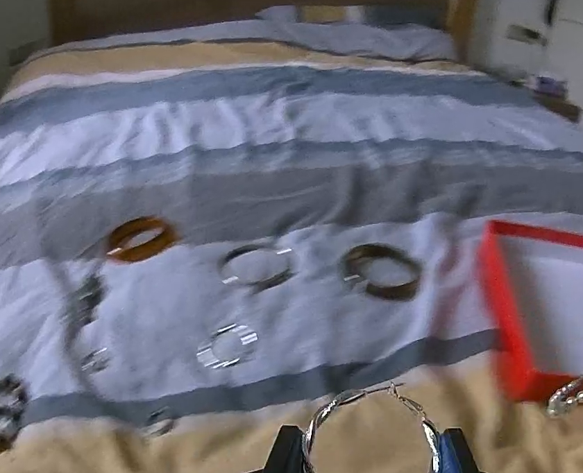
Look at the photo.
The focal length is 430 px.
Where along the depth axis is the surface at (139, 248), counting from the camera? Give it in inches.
roughly 17.1 inches
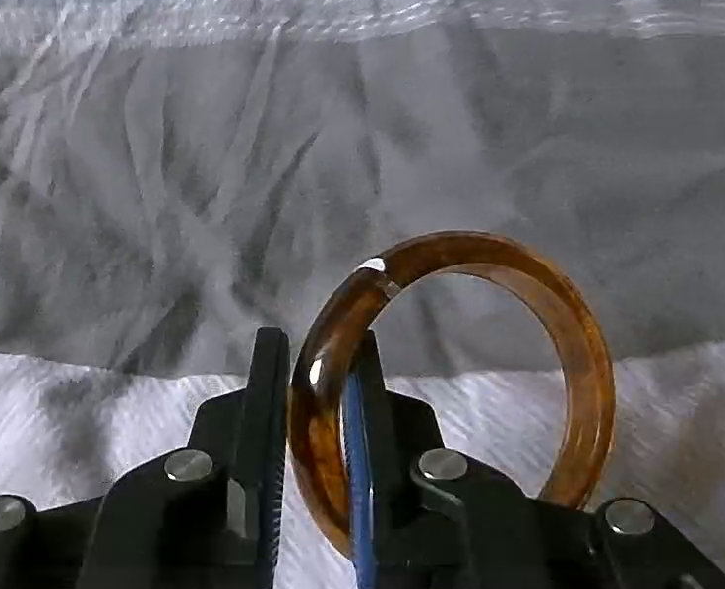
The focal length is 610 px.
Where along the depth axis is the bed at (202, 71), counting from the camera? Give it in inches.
roughly 9.6 inches
